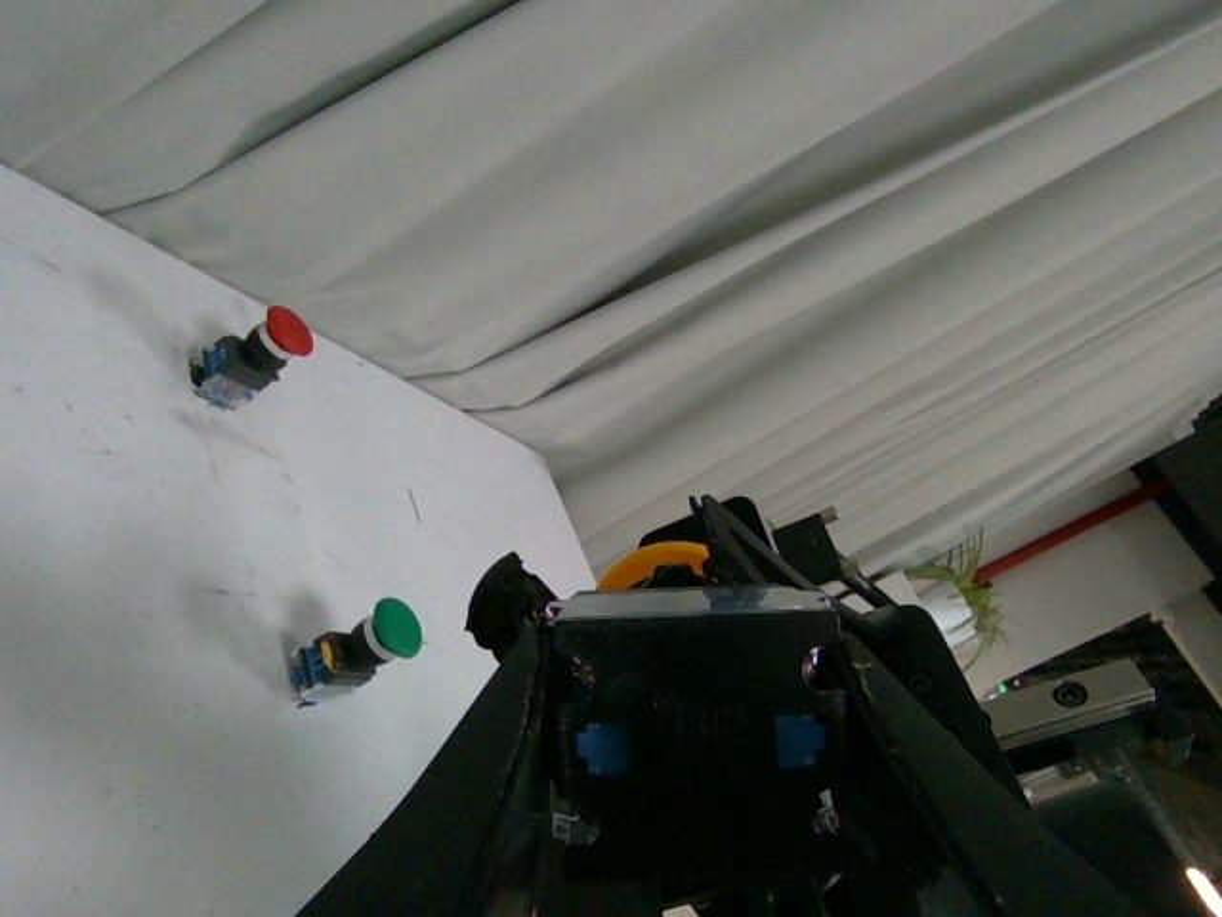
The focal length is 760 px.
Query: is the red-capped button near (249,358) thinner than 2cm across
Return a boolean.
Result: False
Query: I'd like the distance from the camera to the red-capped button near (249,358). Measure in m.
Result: 0.497m
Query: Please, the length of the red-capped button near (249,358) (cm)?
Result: 8.5cm
